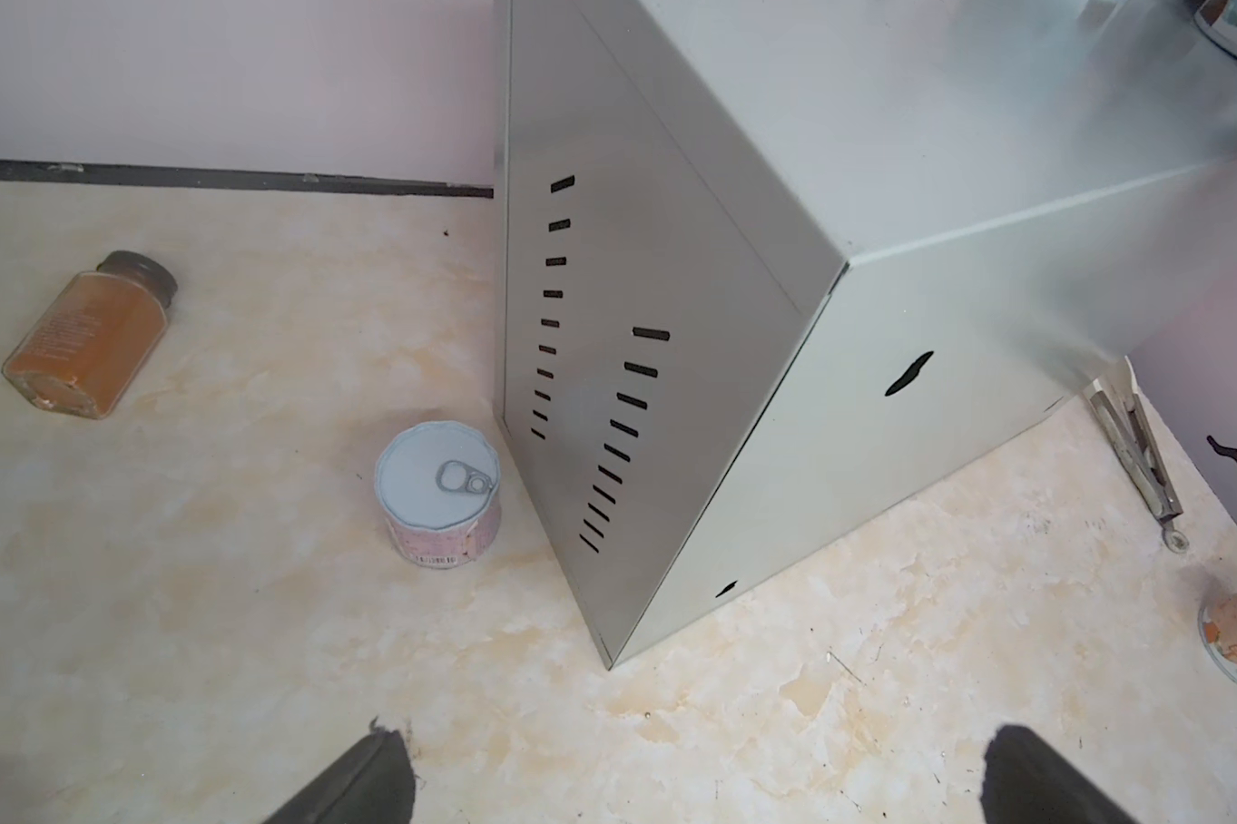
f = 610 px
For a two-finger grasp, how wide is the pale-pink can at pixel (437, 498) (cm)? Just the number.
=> 7.2
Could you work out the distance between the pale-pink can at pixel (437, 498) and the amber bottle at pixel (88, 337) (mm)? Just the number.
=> 247
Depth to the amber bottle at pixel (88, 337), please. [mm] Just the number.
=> 390
